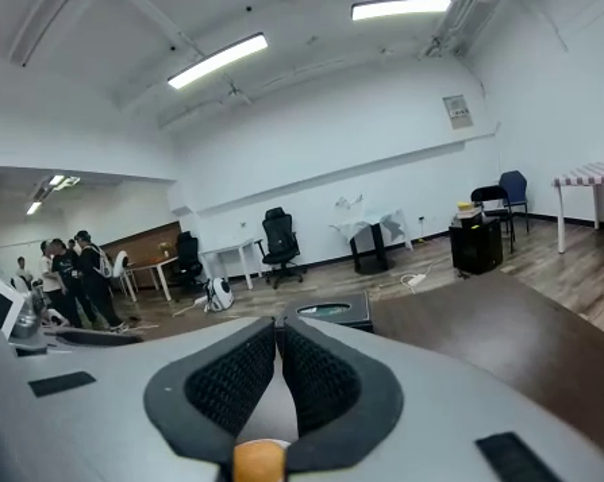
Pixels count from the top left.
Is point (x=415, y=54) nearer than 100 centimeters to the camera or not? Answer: no
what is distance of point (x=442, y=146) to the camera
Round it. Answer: 305 centimeters
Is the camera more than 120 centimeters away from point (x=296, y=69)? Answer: yes
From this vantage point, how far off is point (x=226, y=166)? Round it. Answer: 356 centimeters
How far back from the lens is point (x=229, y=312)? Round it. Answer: 266 centimeters
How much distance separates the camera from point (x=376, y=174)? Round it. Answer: 333 centimeters
